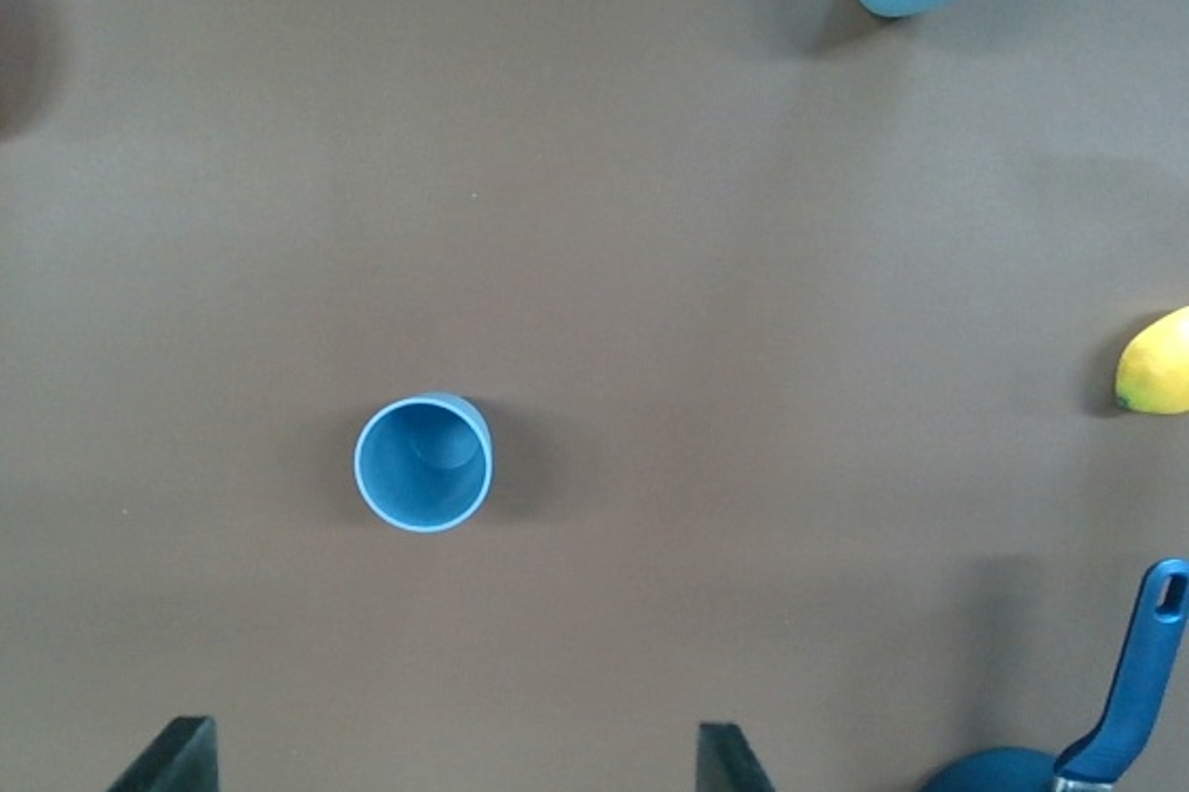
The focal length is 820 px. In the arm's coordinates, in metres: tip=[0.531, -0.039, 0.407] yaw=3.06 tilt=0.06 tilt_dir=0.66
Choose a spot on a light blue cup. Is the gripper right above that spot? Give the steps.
Light blue cup: at (425, 450)
Spot straight below the gripper: (523, 437)
Error right in the image ≈ -0.069 m
Error up in the image ≈ -0.009 m
Image right, in the arm's axes = (cos(yaw), sin(yaw)) = (cos(3.06), sin(3.06)) = (-0.997, 0.082)
Image up, in the arm's axes = (-sin(yaw), cos(yaw)) = (-0.082, -0.997)
Move = error right × image right + error up × image up = -0.069 × (-0.997, 0.082) + (-0.009) × (-0.082, -0.997) = (0.070, 0.003) m
New position = tip + move = (0.531, -0.039) + (0.070, 0.003) = (0.601, -0.036) m
Length of the move = √(0.070² + 0.003²) = 0.070 m
Lined up (within 0.02 m)? 0.070 ≥ 0.02, so no
